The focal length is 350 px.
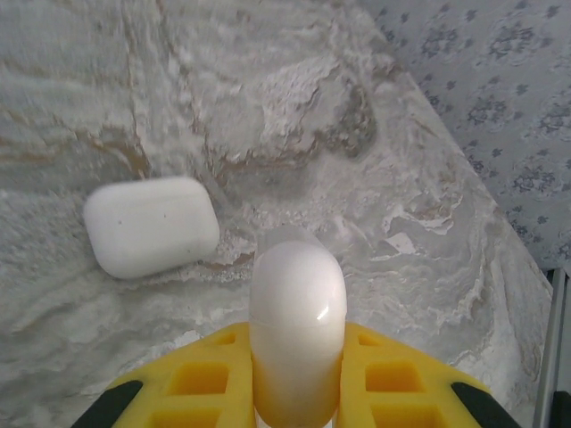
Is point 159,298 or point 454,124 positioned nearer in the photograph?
point 159,298

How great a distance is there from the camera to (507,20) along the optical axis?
0.43 m

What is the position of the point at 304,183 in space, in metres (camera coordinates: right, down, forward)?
(0.011, -0.023, 0.257)

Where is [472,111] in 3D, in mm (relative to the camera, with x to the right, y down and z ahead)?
(258, -146, 490)

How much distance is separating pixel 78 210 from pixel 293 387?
5.49 inches

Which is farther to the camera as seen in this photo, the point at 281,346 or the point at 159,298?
the point at 159,298

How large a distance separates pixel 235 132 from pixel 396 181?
0.554 ft

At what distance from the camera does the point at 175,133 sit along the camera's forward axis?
0.21 metres

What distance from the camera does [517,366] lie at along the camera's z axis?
12.96 inches

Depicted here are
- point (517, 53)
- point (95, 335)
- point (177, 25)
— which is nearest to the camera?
point (95, 335)

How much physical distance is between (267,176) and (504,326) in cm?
28.7

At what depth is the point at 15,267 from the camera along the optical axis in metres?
0.14

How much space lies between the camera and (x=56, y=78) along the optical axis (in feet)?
0.59

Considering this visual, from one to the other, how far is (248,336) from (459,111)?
0.52m

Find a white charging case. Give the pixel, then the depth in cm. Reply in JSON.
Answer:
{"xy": [296, 304], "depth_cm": 6.9}

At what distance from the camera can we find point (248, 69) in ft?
0.89

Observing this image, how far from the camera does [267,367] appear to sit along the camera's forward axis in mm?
70

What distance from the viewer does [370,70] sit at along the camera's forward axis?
390 mm
